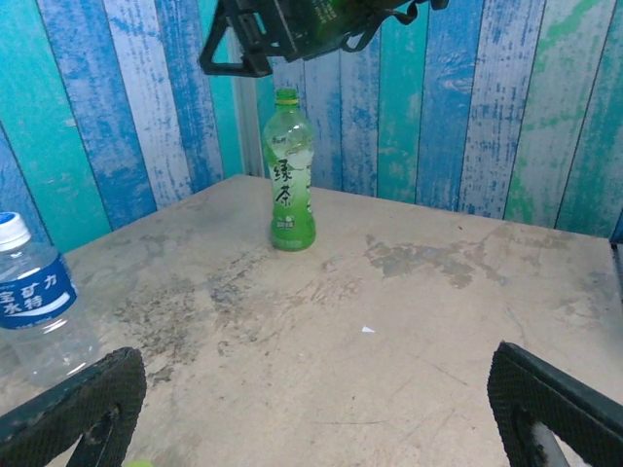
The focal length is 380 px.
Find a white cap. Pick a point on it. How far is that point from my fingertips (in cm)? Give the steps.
Where the fingertips would meet: pixel (315, 365), depth ≈ 9.5 cm
White cap: pixel (10, 230), depth ≈ 29.5 cm
Forward = object depth − fingertip depth = 29.5 − 9.5 = 20.0 cm
Right of the fingertips ≈ -23.8 cm
Down from the fingertips ≈ -3.6 cm
Total distance = √(forward² + right² + down²) = √(20.0² + (-23.8)² + (-3.6)²) = 31.3 cm
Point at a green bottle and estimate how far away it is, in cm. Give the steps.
Position in the image: (289, 175)
Edges: (287, 88), (291, 250)
Apparent size = √((291 − 287)² + (250 − 88)²) = 162 px
Actual size ≈ 21.8 cm
Depth = focal length × actual size / apparent size = 380 × 21.8 / 162 = 51.1 cm
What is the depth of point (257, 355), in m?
0.375
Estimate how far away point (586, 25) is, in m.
0.512
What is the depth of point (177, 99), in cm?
71.9
